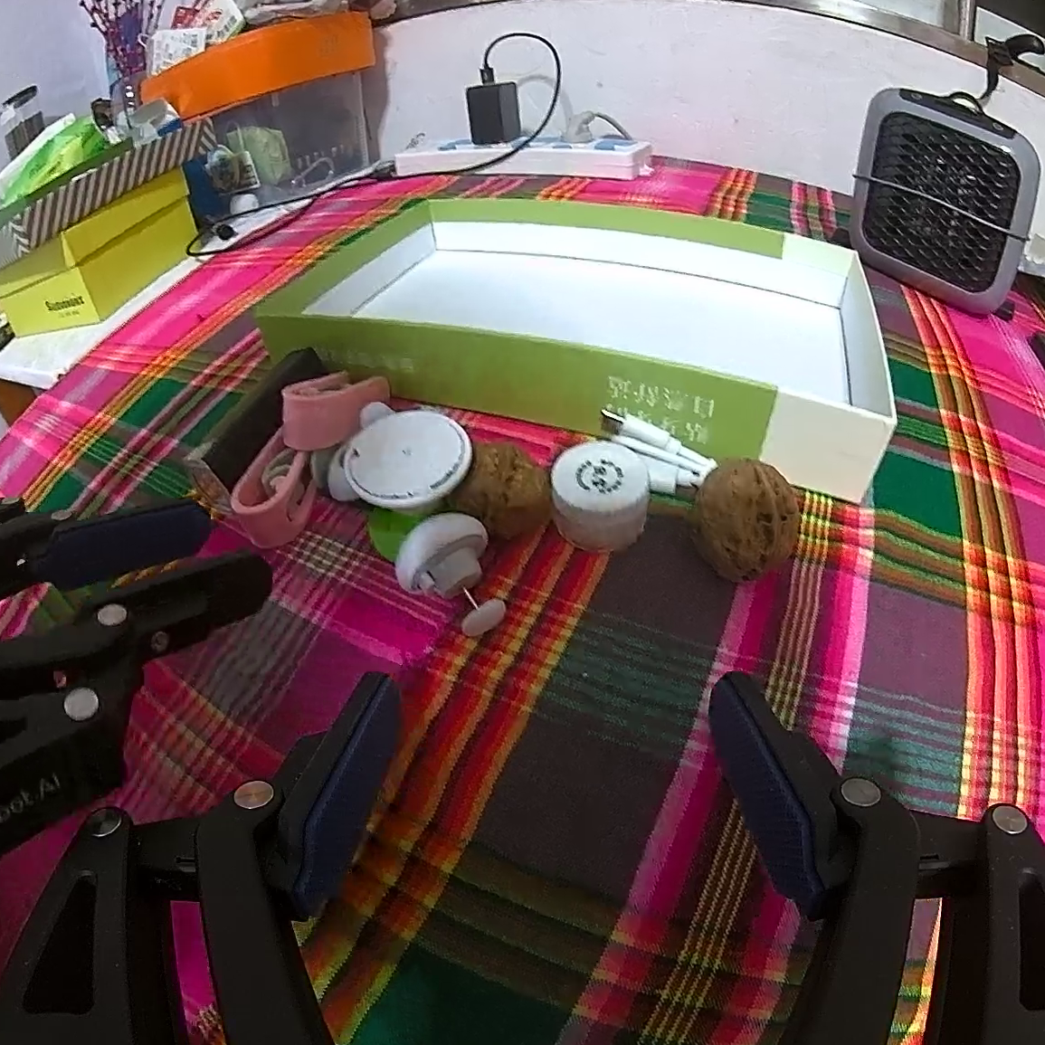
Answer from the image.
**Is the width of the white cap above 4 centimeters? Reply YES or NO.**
NO

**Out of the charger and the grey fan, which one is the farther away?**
The charger

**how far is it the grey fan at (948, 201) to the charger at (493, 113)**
Roughly 41 centimeters

